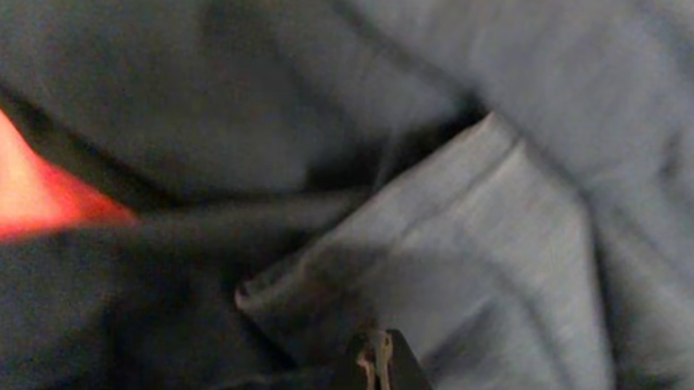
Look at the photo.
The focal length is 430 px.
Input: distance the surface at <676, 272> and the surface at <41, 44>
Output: Taking depth into account, the surface at <676, 272> and the surface at <41, 44> are 0.197 meters apart.
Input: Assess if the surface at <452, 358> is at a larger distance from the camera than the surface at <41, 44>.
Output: No
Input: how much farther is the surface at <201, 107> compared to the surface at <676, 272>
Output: The additional distance from the camera to the surface at <201, 107>, beyond the surface at <676, 272>, is 0.034 meters.
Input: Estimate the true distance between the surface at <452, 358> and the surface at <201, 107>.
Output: The real-world distance between the surface at <452, 358> and the surface at <201, 107> is approximately 0.102 meters.
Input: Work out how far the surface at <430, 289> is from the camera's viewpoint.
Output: Relative to the camera, the surface at <430, 289> sits at a depth of 0.103 meters.
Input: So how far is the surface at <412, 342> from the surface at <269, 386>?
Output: Straight-line distance, the surface at <412, 342> to the surface at <269, 386>: 0.040 meters.
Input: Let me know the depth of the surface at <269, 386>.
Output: The camera is separated from the surface at <269, 386> by 0.113 meters.
